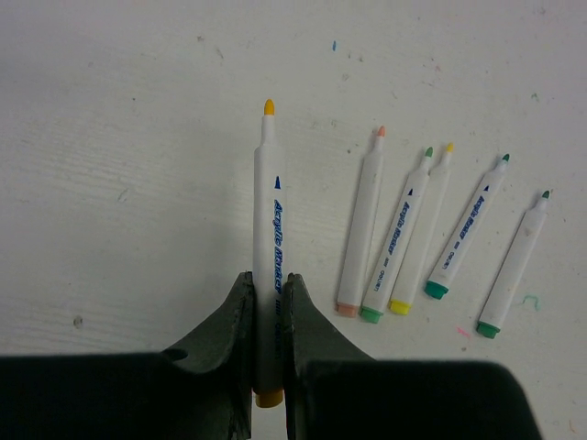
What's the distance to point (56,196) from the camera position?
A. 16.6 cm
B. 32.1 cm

A

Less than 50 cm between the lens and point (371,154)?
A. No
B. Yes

B

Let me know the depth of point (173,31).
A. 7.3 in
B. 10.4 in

A

